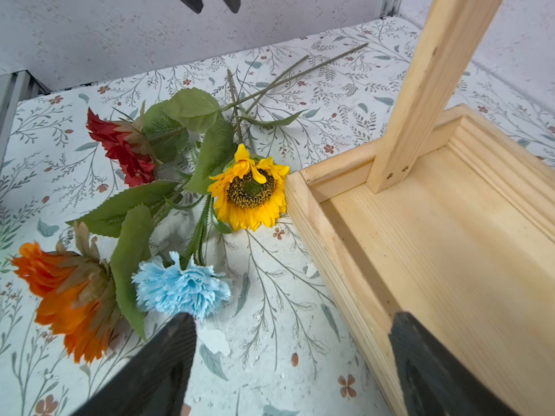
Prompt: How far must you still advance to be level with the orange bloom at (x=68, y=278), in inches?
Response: About 2.3 in, forward only.

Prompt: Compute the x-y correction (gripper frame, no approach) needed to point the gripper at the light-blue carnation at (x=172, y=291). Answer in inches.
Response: It's 3.4 in to the left and 2.3 in down.

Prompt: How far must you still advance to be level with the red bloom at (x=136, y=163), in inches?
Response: About 6.6 in, forward only.

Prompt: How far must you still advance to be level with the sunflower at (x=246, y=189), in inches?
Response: About 6.4 in, forward only.

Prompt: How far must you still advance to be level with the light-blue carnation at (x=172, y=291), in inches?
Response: About 2.7 in, forward only.

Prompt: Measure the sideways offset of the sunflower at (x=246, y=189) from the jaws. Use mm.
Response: Maybe 48 mm to the left.

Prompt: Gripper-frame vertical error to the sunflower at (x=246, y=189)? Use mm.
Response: The TCP, moving up or down in the gripper's frame to center on the sunflower at (x=246, y=189), needs to go 31 mm down.

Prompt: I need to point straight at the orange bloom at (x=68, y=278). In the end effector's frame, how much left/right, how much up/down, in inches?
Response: The alignment correction needed for the orange bloom at (x=68, y=278) in the end effector's frame is 5.8 in to the left and 1.5 in down.

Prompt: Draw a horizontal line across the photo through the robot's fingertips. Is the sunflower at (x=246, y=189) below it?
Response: No.

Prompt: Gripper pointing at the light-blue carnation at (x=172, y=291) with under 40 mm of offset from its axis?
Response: no

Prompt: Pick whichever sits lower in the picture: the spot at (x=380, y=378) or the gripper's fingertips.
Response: The spot at (x=380, y=378) is lower in the picture.

